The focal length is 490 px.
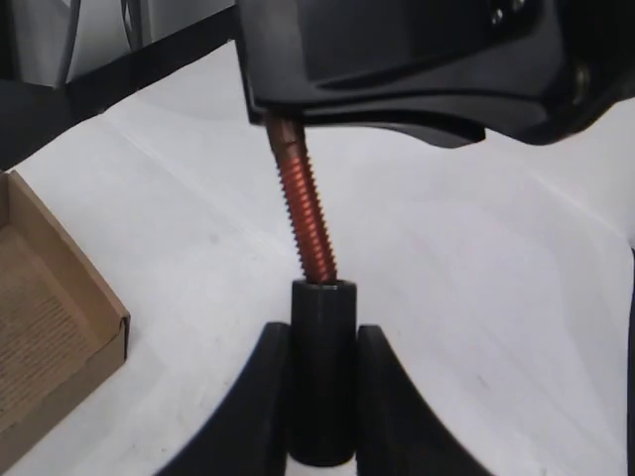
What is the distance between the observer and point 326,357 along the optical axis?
10.6 cm

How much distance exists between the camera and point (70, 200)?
0.35 metres

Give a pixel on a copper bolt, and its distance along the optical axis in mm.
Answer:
(305,222), 110 mm

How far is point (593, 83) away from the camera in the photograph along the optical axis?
4.25 inches

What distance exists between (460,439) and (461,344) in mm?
66

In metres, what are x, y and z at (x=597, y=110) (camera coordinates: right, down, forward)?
(0.063, -0.024, 0.112)

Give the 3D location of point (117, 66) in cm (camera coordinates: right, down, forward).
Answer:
(-18.9, -14.2, 46.6)

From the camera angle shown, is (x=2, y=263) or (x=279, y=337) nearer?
(x=279, y=337)

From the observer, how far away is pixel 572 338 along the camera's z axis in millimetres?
384

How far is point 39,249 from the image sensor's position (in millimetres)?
310

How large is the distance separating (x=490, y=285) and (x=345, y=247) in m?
0.12

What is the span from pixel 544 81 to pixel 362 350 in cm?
7.1

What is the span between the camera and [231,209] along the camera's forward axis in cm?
38.5

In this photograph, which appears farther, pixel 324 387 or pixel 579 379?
pixel 579 379

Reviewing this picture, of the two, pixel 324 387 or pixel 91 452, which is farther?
pixel 91 452

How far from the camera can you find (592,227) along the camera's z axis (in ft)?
1.55

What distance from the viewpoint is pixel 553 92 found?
10.9cm

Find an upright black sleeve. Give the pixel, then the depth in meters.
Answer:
[323, 416], 0.106 meters

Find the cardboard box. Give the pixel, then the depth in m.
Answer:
[49,327], 0.292 m

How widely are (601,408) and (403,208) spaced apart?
8.05 inches
